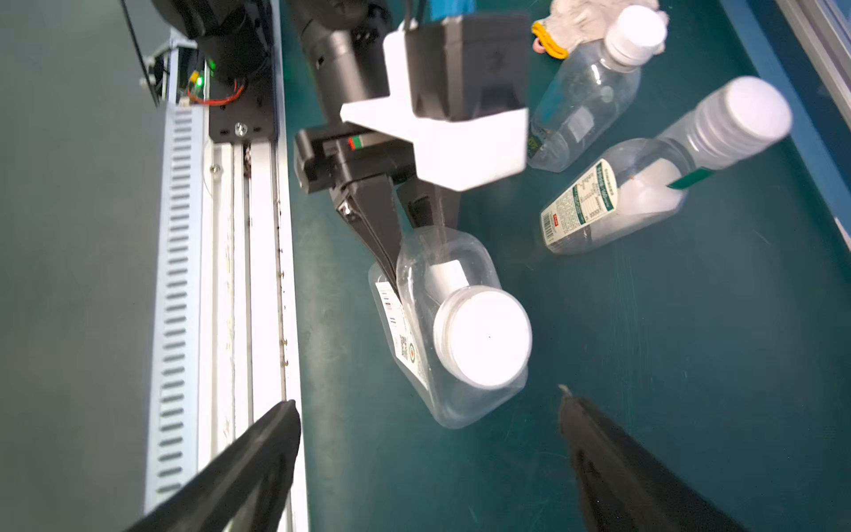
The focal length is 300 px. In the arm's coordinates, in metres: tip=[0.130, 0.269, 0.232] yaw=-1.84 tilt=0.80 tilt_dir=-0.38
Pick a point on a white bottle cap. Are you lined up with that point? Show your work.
White bottle cap: pixel (743, 117)
Where the gripper would land if lowered straight down: (402, 376)
Gap right in the image ≈ 0.179 m
Gap up in the image ≈ 0.137 m
Image right, in the arm's axes = (cos(yaw), sin(yaw)) = (cos(-1.84), sin(-1.84)) = (-0.266, -0.964)
Image up, in the arm's axes = (-sin(yaw), cos(yaw)) = (0.964, -0.266)
Move = gap right × image right + gap up × image up = 0.179 × (-0.266, -0.964) + 0.137 × (0.964, -0.266) = (0.084, -0.209) m
Target = tip + move = (0.130, 0.269) + (0.084, -0.209) = (0.214, 0.060) m
Length of the move = √(0.084² + (-0.209)²) = 0.225 m
Lined up (within 0.02 m)? 0.225 ≥ 0.02, so no
